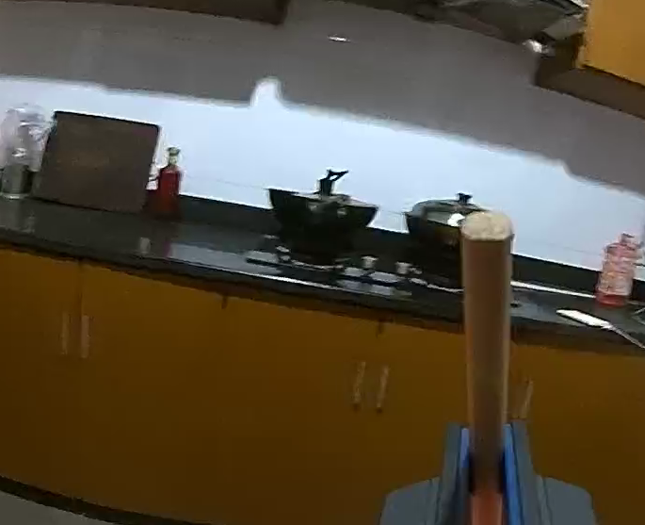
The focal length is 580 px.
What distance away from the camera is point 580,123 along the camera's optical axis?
1882mm

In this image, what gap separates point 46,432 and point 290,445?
68.8cm

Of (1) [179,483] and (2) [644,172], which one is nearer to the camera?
(1) [179,483]

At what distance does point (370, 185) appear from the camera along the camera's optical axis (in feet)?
6.25

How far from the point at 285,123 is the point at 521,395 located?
113.1 centimetres

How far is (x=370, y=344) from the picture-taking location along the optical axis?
138.3 centimetres

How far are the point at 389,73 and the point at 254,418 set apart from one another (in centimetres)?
117.2

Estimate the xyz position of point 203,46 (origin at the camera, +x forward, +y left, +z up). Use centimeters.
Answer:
(185.6, 43.6, 71.9)

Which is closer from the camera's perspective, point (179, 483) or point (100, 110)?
point (179, 483)

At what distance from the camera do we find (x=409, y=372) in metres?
1.39

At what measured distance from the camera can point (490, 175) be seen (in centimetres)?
190.1

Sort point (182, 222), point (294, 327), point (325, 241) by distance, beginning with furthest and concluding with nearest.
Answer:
point (182, 222)
point (325, 241)
point (294, 327)

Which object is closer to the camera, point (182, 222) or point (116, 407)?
point (116, 407)

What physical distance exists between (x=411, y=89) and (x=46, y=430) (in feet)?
5.02

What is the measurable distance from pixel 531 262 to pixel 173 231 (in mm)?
1201

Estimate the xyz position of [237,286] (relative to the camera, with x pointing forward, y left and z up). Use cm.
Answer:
(136.3, 20.2, -5.3)

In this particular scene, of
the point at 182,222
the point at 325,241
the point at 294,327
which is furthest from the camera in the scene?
the point at 182,222

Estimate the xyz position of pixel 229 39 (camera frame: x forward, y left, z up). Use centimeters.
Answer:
(185.2, 34.9, 74.2)

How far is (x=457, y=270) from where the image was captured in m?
1.61

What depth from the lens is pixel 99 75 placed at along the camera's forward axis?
186.3cm

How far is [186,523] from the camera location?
1500mm

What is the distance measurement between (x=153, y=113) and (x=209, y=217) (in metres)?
0.41

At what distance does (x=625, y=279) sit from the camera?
1.84 metres
